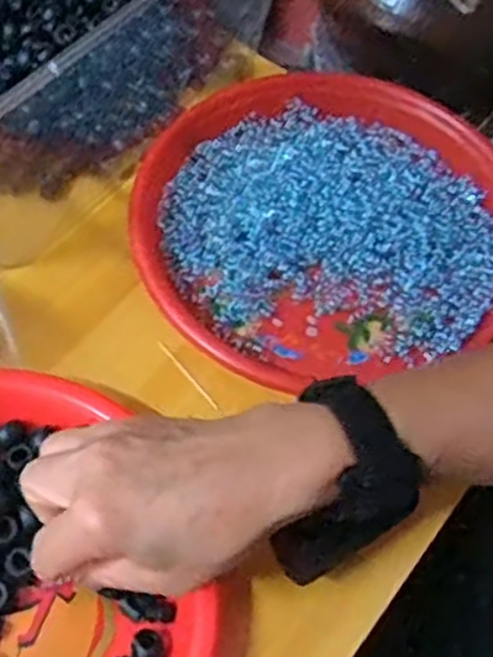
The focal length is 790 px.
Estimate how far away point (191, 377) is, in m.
0.45
